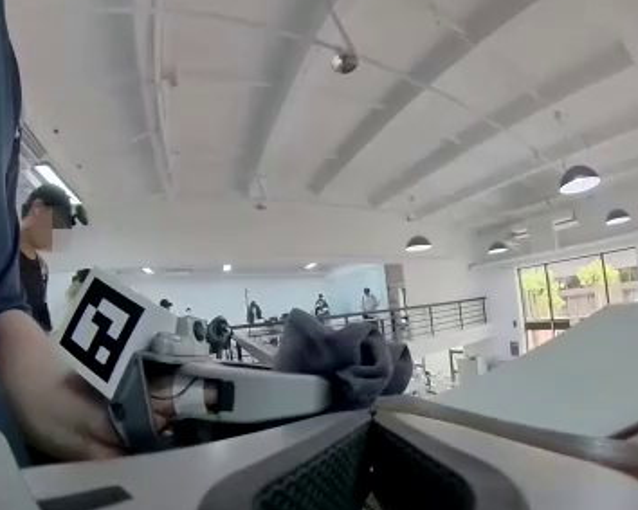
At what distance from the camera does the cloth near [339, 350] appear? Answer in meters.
Depth: 0.18 m.
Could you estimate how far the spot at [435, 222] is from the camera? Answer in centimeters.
Around 629 cm.
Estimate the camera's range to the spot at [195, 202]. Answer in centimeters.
The camera is 520 cm from the spot at [195, 202].
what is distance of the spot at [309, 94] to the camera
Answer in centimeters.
Close to 325 cm.
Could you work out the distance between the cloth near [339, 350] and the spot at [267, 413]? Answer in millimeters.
~62 mm
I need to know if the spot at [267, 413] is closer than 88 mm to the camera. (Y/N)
N
